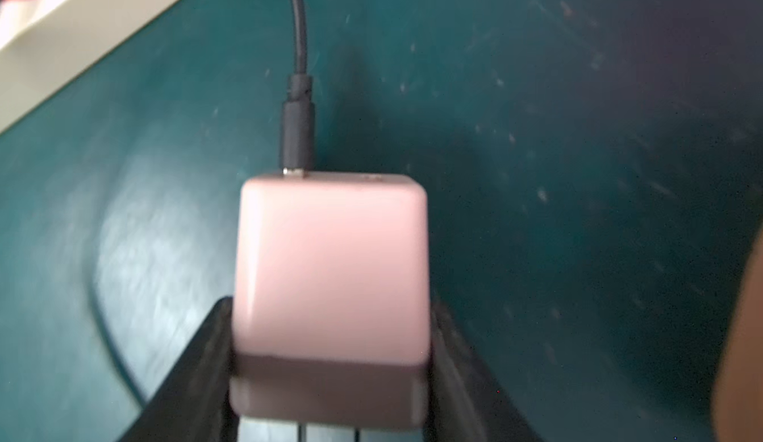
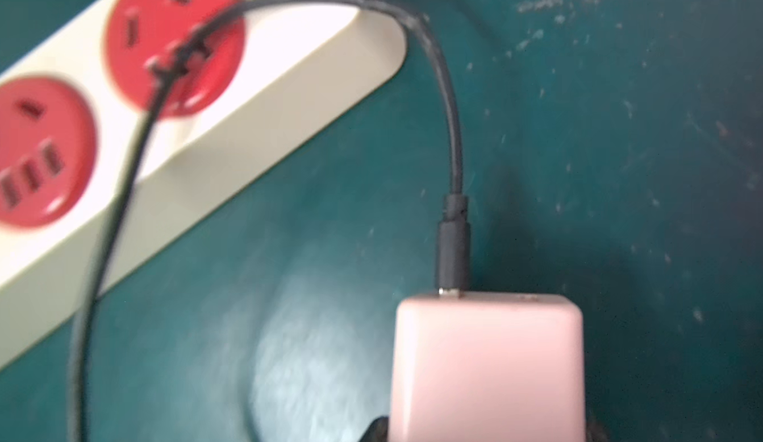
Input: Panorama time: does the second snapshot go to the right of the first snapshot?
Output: No.
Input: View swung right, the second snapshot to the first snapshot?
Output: Yes.
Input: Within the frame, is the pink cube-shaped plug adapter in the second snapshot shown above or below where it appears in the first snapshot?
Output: Below.
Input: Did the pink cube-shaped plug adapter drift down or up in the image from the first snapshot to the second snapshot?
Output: Down.
